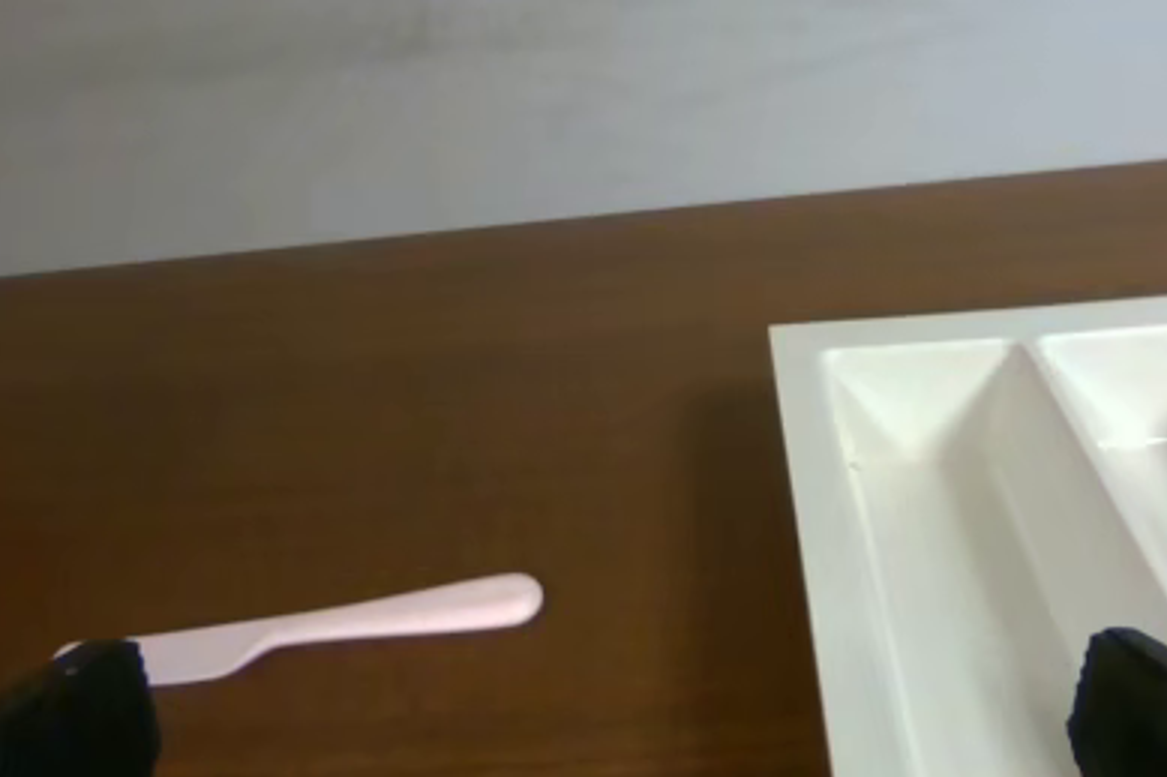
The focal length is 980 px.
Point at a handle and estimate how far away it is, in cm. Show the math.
Pixel: (481, 604)
Edge pixels: (267, 640), (542, 594)
Size in pixels = sqrt((542 - 267)^2 + (640 - 594)^2) = 279 px
Actual size: about 9.4 cm
Depth = focal length * actual size / size in pixels = 980 * 9.4 / 279 = 33.0 cm
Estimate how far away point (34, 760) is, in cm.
7.7
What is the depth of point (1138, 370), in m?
0.352
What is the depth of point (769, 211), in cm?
58.7
